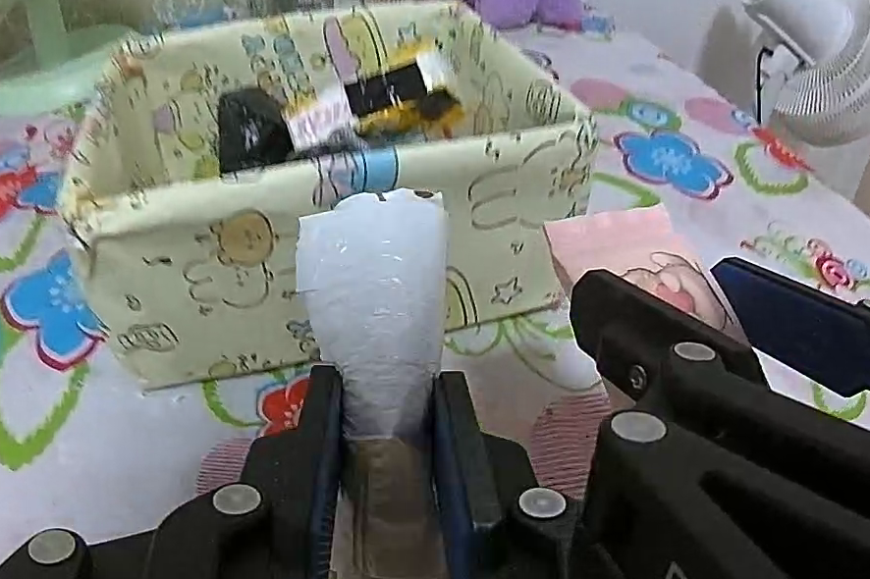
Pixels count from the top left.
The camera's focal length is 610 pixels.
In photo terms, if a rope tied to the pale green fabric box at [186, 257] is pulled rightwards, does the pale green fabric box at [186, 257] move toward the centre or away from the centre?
toward the centre
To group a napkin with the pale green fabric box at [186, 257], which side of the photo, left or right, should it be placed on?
left
